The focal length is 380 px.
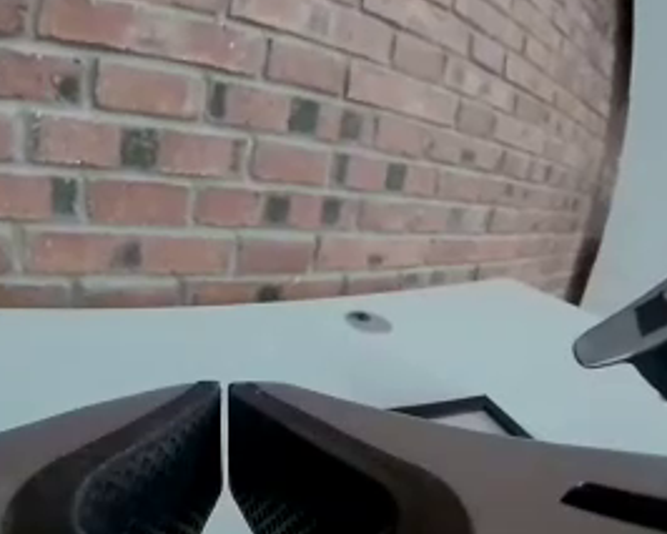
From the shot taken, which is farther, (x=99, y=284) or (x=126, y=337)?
(x=99, y=284)

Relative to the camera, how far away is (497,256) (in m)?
0.835

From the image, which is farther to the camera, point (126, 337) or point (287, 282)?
point (287, 282)

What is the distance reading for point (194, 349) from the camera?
335 mm

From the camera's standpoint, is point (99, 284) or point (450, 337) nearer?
point (99, 284)

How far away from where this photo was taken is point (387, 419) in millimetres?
95

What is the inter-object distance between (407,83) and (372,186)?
154mm

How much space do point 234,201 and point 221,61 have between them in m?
0.156

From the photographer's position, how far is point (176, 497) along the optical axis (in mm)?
85

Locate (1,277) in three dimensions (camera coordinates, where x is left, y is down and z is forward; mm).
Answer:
(317, 23, 281)

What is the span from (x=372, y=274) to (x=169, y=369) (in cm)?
36.7

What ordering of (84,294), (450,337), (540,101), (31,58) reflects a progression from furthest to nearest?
(540,101) → (450,337) → (84,294) → (31,58)

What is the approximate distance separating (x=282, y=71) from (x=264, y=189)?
0.138 meters

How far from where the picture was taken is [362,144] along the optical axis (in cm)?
49.9

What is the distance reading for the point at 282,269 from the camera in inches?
19.30

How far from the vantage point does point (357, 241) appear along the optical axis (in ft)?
1.824

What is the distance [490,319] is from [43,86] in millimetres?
630

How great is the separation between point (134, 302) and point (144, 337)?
0.246 ft

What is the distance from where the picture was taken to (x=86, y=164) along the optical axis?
0.297 meters

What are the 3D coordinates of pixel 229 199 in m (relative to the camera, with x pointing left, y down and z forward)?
(0.114, -0.075, 0.408)

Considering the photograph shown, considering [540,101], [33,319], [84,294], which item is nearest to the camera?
[33,319]

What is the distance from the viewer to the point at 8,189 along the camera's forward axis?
259 millimetres

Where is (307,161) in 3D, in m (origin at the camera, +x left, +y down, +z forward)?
(0.029, -0.127, 0.455)
